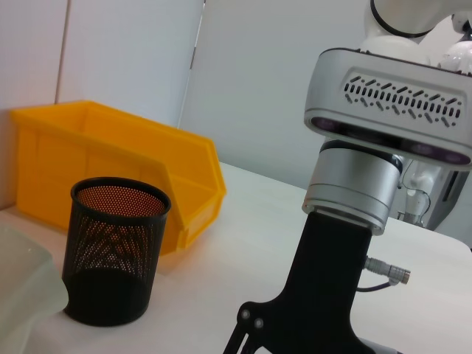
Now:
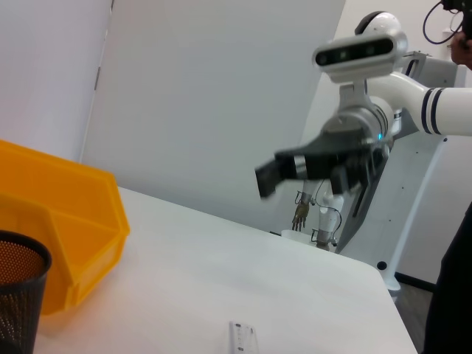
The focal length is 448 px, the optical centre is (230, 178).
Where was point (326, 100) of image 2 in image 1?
hidden
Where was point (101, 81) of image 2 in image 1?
[196, 61]
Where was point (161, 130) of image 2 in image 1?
[250, 106]
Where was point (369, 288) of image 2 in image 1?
[458, 261]
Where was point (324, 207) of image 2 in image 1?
[412, 189]
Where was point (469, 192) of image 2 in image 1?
out of view
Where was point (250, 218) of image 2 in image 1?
hidden
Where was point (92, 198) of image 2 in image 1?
[195, 161]
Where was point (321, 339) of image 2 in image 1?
[407, 300]
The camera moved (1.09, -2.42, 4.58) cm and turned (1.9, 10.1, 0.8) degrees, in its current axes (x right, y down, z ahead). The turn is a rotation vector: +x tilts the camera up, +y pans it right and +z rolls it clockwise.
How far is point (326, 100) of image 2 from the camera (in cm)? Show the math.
In image 1: hidden, so can't triangulate
Depth ~ 268.1 cm
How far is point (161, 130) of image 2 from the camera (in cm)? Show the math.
In image 1: (250, 106)
Lens distortion: small
Without the rotation = (250, 106) rotated by (-1.9, -10.1, -0.8) degrees = (170, 121)
Parallax in x = 170 - 161 = 9 px, too small to triangulate
Depth ~ 87.7 cm
